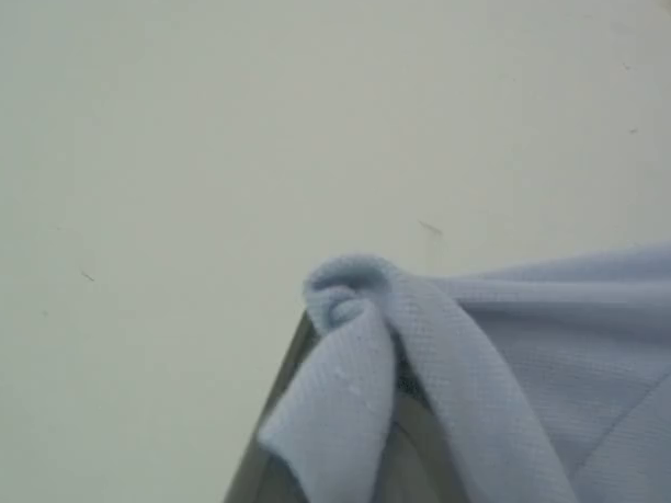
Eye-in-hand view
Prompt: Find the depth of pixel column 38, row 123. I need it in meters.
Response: 0.391 m

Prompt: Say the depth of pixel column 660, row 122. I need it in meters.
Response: 0.326 m

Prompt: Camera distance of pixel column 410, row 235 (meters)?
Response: 0.352 m

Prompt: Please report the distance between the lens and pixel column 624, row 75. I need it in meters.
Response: 0.327 m

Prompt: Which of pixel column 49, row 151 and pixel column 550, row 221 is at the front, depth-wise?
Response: Pixel column 550, row 221

